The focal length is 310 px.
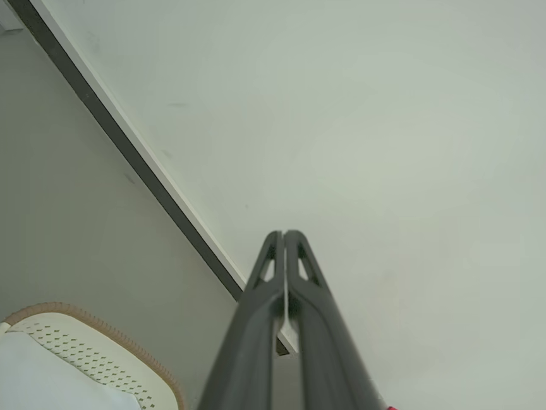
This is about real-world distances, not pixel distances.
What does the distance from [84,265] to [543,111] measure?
0.903 m

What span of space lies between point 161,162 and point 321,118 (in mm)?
382

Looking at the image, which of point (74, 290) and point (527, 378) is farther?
point (527, 378)

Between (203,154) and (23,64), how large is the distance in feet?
1.229

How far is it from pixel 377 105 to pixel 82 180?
603 mm

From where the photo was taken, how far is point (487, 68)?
21.49 inches

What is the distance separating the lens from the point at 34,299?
1.501 feet

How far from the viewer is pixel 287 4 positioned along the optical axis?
1.788 feet

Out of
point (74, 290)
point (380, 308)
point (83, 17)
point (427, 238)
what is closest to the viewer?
point (74, 290)

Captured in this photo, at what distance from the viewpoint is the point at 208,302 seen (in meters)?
0.814

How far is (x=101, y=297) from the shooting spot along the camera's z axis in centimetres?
55.8

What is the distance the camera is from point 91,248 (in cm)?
57.7

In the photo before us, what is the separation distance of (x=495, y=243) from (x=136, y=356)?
0.786 metres

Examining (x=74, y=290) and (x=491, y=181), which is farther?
(x=491, y=181)

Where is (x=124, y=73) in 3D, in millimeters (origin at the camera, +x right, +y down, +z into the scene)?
(-305, -271, 638)

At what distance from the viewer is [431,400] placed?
102.9 centimetres

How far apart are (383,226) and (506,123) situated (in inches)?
12.57

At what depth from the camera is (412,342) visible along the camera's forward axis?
35.55 inches

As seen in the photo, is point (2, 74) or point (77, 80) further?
point (77, 80)

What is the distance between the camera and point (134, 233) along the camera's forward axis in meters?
0.683

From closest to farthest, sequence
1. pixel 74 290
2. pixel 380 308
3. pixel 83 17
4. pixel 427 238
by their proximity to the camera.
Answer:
pixel 74 290
pixel 83 17
pixel 427 238
pixel 380 308

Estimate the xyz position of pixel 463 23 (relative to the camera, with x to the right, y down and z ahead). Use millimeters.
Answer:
(328, -313, 520)

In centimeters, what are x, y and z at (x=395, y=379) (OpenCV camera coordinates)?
(41.4, 59.0, 99.9)
